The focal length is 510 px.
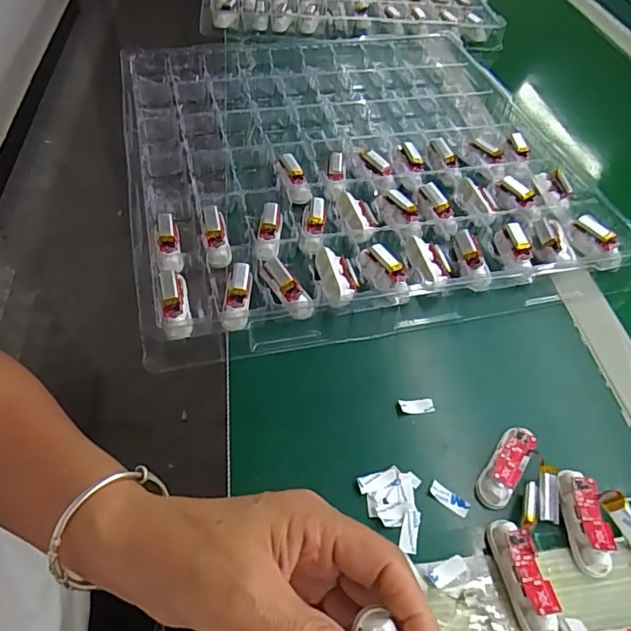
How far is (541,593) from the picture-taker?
0.987ft

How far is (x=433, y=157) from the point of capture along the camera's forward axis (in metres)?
0.570

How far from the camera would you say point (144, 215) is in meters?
0.447

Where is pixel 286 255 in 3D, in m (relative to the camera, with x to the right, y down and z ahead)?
(-0.028, -0.056, 0.467)

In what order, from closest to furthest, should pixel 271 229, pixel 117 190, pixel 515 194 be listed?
pixel 271 229, pixel 515 194, pixel 117 190

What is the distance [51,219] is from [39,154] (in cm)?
33.8

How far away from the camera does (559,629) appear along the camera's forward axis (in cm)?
30.4

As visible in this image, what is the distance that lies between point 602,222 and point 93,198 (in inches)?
59.86

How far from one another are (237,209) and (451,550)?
1.103ft

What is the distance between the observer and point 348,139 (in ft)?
1.804

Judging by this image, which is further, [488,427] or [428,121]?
[428,121]

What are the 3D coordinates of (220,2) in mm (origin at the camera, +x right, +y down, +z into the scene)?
(-150, -498, 776)

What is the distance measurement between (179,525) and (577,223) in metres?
0.458

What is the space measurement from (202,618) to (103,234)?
1534 mm

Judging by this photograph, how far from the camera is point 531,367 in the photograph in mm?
426

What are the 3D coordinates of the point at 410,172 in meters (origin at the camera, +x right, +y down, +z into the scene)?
(0.098, -0.149, 0.522)

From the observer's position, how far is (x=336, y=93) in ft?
2.205

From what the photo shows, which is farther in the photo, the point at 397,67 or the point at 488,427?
the point at 397,67

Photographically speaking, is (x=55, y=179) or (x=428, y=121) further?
(x=55, y=179)

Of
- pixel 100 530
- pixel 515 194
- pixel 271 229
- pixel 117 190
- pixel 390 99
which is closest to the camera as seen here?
pixel 100 530

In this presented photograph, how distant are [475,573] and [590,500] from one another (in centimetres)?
8.9

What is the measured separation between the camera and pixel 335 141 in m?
0.548

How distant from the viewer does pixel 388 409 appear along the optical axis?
38.2cm
